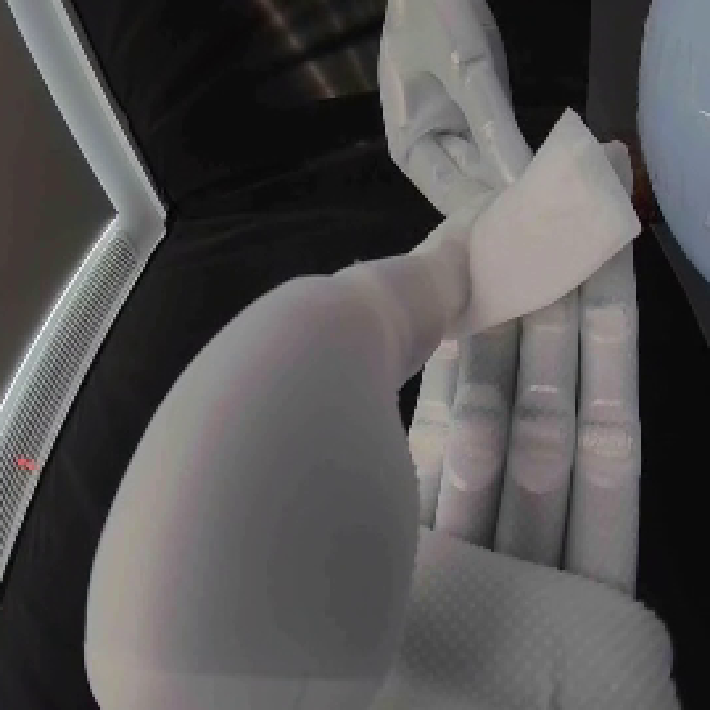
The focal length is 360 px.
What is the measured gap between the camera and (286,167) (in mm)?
1206

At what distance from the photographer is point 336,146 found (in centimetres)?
112.7

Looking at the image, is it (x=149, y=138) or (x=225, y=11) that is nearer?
(x=225, y=11)

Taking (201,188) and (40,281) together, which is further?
(201,188)

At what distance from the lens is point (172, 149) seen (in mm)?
1258

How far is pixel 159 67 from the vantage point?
1.054 m

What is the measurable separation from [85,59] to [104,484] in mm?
1278

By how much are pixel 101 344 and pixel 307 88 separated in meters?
1.036

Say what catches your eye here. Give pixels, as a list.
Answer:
- folded mask (555,220)

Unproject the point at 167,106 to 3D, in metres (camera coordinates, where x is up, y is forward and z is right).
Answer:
(0.770, 1.148, -0.728)

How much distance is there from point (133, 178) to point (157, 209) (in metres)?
0.158

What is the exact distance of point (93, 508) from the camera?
2.609ft

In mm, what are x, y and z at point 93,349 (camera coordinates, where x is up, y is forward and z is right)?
(16, 1115, -967)

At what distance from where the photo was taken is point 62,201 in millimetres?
990

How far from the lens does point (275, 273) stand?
3.323ft

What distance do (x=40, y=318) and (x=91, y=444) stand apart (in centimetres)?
41.0

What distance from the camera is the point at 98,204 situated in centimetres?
113.8
